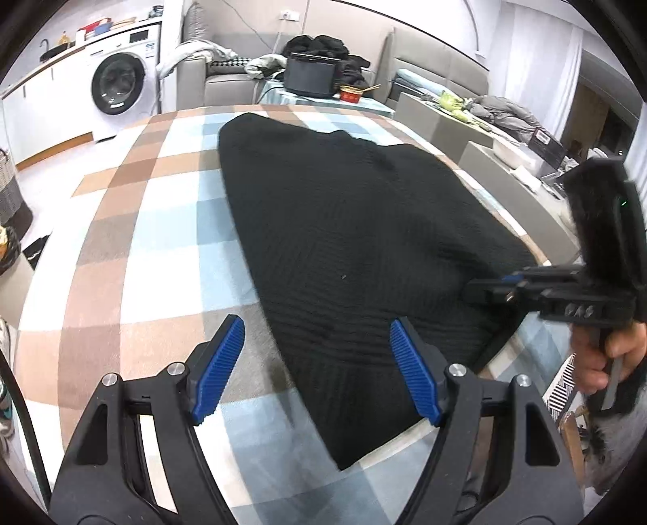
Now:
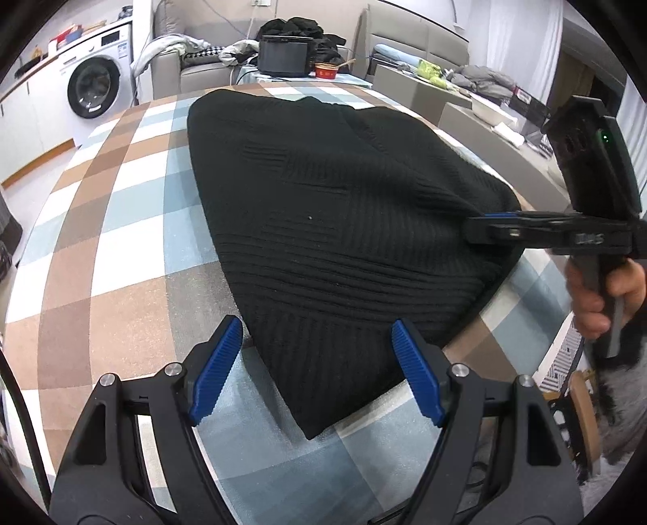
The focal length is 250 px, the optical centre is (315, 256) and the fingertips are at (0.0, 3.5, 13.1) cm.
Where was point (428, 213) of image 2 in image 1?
[444, 262]
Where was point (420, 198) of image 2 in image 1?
[438, 246]
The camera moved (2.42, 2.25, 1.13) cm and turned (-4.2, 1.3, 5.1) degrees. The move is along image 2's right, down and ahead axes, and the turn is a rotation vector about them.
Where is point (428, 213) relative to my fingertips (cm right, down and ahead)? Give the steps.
Match in image 1: (444, 262)
Lens distortion: too large to triangulate
Depth by eye ≈ 19.7 cm
Right of the camera ≈ 9.7 cm
Down from the camera ≈ -3.8 cm
From the fingertips = (right, down, depth) − fingertips = (9.7, -3.8, 19.7) − (0.0, 3.5, 13.1) = (9.7, -7.3, 6.6) cm
If I closed now, would that point be between the fingertips? no
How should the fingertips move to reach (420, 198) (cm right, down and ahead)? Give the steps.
Match in image 1: (438, 246)
Lens distortion: too large to triangulate
Depth by eye ≈ 19.6 cm
Right of the camera ≈ 9.0 cm
Down from the camera ≈ -5.0 cm
From the fingertips = (right, down, depth) − fingertips = (9.0, -5.0, 19.6) − (0.0, 3.5, 13.1) = (9.0, -8.5, 6.5) cm
If I closed now, would that point be between the fingertips? no
